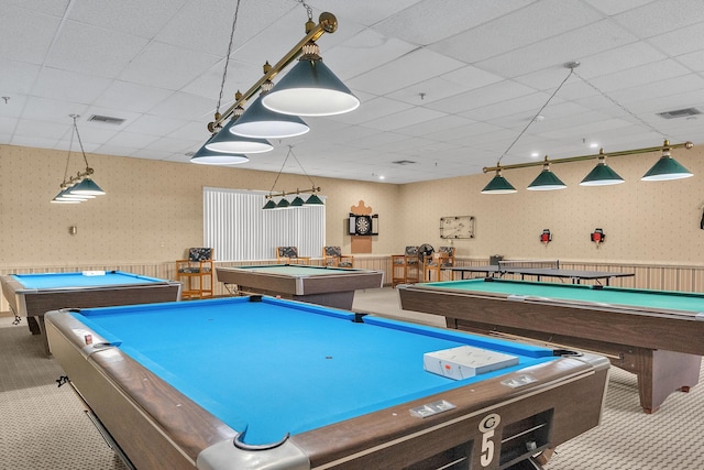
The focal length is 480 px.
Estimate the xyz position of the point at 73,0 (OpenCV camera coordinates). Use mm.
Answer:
(-1745, -1466, 2986)

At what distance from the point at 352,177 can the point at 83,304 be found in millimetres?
7852

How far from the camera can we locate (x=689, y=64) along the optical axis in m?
4.09

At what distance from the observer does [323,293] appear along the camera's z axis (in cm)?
600

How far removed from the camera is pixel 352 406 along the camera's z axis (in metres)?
1.32

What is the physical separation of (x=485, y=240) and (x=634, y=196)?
322 centimetres

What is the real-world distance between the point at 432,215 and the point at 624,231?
453cm

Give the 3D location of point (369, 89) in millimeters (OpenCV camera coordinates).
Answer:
(173, -1469, 4828)

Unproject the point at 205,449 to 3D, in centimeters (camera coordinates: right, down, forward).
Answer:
(-32, 46, 103)

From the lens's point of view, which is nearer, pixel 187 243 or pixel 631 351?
pixel 631 351

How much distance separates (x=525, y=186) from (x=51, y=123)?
28.1ft

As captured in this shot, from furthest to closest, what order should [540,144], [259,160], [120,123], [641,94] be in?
1. [259,160]
2. [540,144]
3. [120,123]
4. [641,94]

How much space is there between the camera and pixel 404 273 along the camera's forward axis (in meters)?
12.1

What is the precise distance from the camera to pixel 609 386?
4.14 metres

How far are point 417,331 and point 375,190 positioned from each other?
1031cm

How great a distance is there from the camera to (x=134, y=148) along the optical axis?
778cm

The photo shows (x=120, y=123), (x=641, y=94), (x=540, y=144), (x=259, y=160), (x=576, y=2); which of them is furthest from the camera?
(x=259, y=160)

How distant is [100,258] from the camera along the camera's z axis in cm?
844

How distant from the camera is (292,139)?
723cm

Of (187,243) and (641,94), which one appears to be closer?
(641,94)

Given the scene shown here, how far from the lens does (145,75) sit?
14.2ft

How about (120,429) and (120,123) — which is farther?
(120,123)

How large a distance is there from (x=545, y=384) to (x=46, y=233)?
8.57 meters
